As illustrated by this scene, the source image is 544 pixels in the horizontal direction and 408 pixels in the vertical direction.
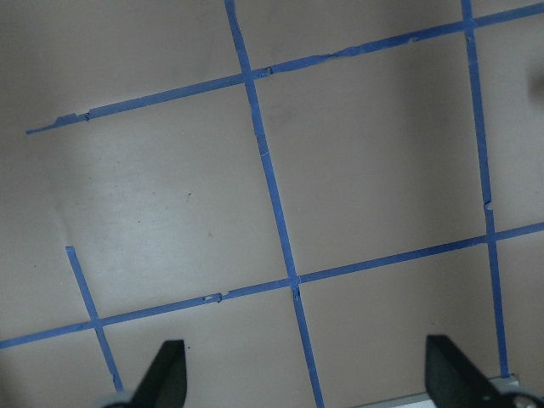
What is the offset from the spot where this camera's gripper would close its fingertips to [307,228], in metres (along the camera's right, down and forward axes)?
(0.027, -0.029, 0.301)

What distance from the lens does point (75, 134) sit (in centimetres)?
43.4

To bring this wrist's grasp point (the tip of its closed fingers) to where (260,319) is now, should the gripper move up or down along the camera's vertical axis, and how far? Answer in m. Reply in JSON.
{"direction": "down", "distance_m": 0.084}

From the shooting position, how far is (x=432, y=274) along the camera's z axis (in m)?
0.477

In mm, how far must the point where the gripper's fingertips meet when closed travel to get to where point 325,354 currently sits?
369

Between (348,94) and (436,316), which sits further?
(436,316)

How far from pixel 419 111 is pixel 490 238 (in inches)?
6.88

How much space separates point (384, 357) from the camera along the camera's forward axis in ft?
1.646

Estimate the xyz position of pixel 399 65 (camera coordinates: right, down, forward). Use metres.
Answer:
(0.134, -0.148, 0.422)

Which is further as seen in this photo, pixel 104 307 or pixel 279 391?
pixel 279 391

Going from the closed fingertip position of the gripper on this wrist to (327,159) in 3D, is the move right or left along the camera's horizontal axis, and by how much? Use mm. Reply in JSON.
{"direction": "right", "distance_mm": 49}

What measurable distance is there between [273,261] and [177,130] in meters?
0.186

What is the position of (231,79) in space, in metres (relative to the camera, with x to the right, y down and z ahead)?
(-0.045, -0.133, 0.423)

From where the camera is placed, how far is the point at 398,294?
18.98 inches

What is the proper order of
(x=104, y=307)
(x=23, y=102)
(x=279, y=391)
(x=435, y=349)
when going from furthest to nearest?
(x=279, y=391) > (x=104, y=307) > (x=23, y=102) > (x=435, y=349)

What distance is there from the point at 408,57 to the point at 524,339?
0.379 m

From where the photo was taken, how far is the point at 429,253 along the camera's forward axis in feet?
1.544

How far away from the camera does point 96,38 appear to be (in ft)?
1.351

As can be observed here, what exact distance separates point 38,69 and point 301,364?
1.498 feet

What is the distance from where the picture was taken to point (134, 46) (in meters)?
0.414

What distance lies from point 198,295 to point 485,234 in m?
0.349

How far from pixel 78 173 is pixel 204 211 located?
0.146m

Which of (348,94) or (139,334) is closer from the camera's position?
(348,94)

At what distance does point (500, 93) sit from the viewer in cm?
42.9

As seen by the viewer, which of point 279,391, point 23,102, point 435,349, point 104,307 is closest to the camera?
point 435,349

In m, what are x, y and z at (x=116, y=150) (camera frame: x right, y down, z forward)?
(-0.175, -0.059, 0.438)

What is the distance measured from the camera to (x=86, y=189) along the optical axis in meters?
0.448
